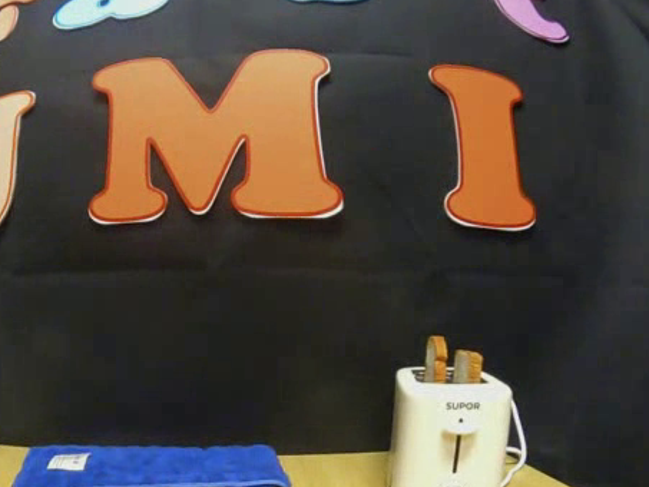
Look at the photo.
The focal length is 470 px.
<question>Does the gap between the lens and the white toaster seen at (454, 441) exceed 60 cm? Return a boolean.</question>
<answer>False</answer>
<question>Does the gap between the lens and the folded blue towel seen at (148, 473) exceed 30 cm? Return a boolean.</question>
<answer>True</answer>
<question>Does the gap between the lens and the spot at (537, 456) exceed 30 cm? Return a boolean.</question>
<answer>True</answer>
